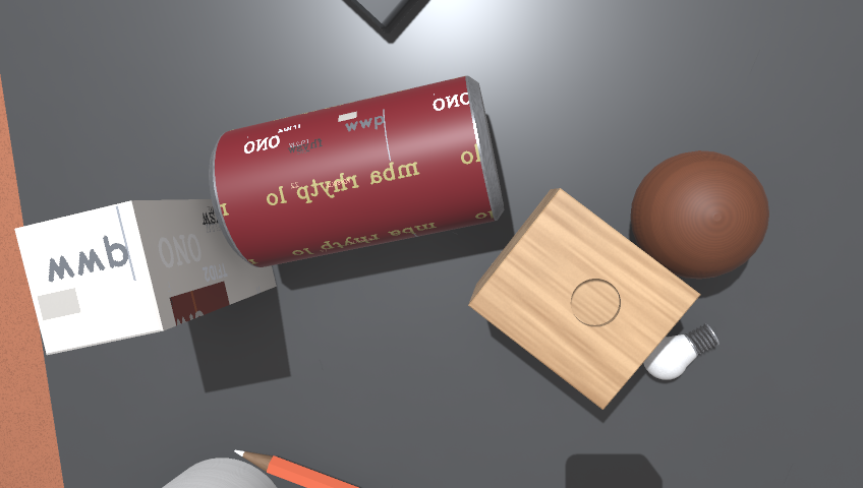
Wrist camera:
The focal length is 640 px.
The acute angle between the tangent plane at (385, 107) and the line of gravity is 42°.
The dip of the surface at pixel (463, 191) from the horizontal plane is 33°.
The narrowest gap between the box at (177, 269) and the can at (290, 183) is 0.4 centimeters.
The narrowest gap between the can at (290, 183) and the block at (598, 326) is 1.2 centimeters.
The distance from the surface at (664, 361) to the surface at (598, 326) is 6.3 centimeters.
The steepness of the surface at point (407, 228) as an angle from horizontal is 60°.
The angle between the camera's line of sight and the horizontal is 82°.
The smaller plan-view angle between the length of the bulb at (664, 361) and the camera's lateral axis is 30°.
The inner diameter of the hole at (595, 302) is 2.0 centimeters.
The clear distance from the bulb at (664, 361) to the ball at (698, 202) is 2.8 centimeters.
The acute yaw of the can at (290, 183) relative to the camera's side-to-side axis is 12°.
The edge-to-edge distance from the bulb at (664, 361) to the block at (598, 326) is 1.4 centimeters.
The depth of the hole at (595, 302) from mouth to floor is 0.4 centimeters.
